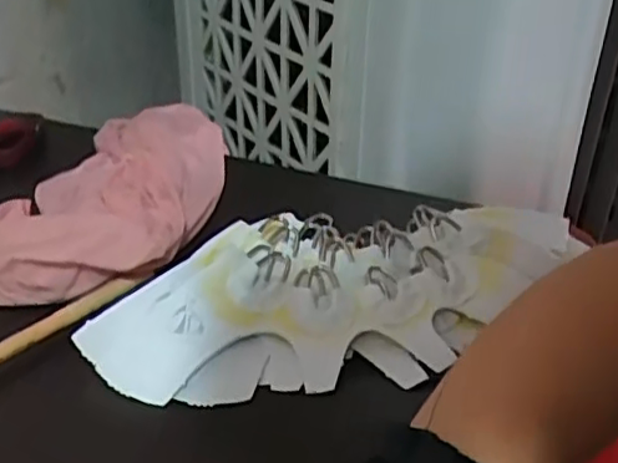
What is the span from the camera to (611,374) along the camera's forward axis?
307mm

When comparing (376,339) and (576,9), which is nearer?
(376,339)

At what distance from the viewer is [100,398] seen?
13.82 inches

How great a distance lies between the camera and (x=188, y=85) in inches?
31.55

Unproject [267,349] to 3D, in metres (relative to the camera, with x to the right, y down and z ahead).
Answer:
(-0.021, 0.060, 0.371)

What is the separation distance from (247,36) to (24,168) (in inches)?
9.16

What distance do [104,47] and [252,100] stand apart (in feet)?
0.649

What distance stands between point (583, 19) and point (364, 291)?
0.419m

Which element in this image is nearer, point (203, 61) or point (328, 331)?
point (328, 331)

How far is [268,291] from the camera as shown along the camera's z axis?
1.271 ft

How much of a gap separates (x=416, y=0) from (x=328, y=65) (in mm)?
154

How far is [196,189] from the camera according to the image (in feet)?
1.541

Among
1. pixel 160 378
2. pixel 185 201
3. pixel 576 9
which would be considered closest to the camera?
pixel 160 378

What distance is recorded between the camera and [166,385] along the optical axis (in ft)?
1.155

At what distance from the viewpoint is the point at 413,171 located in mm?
844

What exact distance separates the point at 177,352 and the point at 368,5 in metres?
0.266

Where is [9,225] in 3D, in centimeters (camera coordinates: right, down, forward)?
(-16.9, -0.3, 40.6)

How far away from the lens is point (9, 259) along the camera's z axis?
1.245 feet

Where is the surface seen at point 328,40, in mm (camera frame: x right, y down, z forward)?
(15, -151, 580)

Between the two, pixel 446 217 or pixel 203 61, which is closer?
pixel 446 217

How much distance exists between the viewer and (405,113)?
708 millimetres

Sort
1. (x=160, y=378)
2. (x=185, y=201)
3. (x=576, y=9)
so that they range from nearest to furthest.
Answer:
(x=160, y=378), (x=185, y=201), (x=576, y=9)

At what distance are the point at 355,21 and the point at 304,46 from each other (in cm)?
10.0
